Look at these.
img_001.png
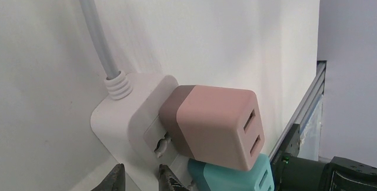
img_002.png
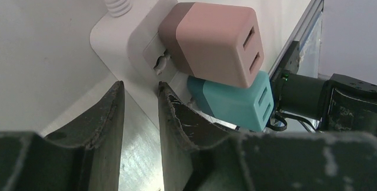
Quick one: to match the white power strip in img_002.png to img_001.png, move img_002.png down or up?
down

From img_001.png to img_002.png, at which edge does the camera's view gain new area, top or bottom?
bottom

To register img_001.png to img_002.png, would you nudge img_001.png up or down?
up

